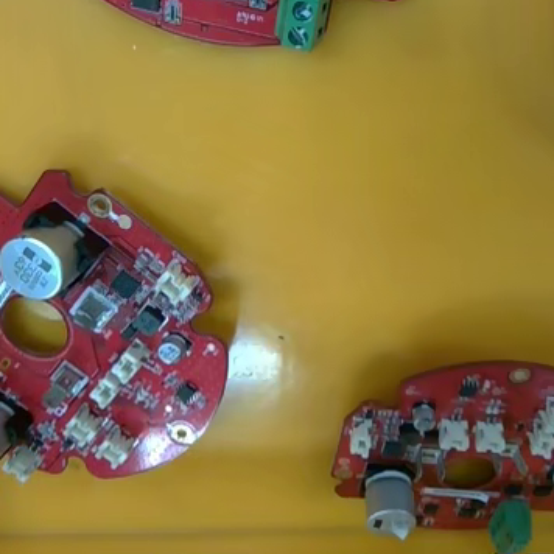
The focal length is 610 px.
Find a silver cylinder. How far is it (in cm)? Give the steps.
Pixel: (389, 501)
Edges: (386, 472), (393, 535)
Size in pixels = √((393 − 386)² + (535 − 472)²) = 63 px
Real size ≈ 1.9 cm
Distance = focal length × real size / size in pixels = 610 × 1.9 / 63 = 18.4 cm
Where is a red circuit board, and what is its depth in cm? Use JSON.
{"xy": [159, 413], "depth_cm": 17.4}
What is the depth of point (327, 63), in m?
0.142
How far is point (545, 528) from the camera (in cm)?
23.0
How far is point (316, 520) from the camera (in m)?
0.222
